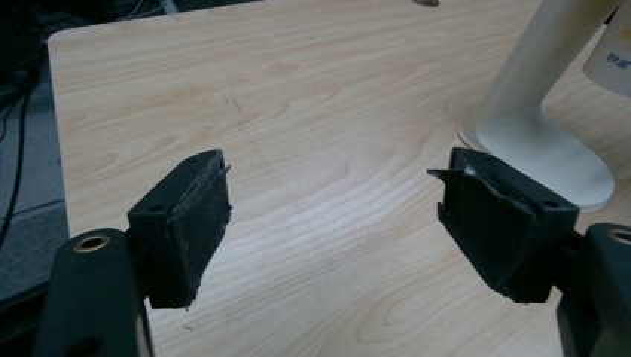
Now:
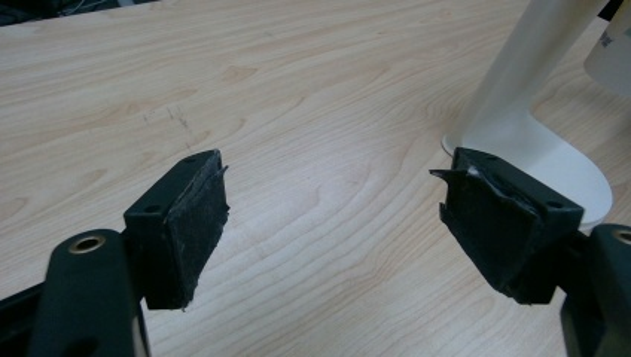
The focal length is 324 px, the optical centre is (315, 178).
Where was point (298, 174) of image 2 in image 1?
[331, 151]
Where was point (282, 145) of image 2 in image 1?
[318, 127]
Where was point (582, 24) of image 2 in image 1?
[585, 29]
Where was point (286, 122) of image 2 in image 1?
[322, 109]
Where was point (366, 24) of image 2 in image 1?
[396, 32]
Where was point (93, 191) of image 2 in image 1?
[165, 152]
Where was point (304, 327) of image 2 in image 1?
[332, 266]
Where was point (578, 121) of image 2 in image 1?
[590, 122]
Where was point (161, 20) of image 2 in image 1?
[218, 23]
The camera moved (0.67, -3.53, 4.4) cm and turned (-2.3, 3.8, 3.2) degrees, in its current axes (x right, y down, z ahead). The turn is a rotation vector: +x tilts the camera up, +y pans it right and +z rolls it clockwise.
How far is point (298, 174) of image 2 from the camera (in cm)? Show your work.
Match in image 1: (331, 151)
Lens distortion: small
Without the rotation = (331, 151) rotated by (2.3, -3.8, -3.2) degrees = (308, 138)
Parallax in y = 138 - 174 = -36 px
Pixels from centre = 138 - 178 = -40 px
Depth = (focal length * move down - pixels from centre * move ahead) / parallax = (324 * (-3.53) - (-40) * 4.4) / (-36) = (-1143.72 - (-176)) / (-36) = -967.72 / (-36) = 26.9 cm
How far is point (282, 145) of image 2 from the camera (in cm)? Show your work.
Match in image 1: (318, 127)
Lens distortion: small
Without the rotation = (318, 127) rotated by (2.3, -3.8, -3.2) degrees = (293, 114)
Parallax in y = 114 - 145 = -31 px
Pixels from centre = 114 - 178 = -64 px
Depth = (focal length * move down - pixels from centre * move ahead) / parallax = (324 * (-3.53) - (-64) * 4.4) / (-31) = (-1143.72 - (-281.6)) / (-31) = -862.12 / (-31) = 27.8 cm
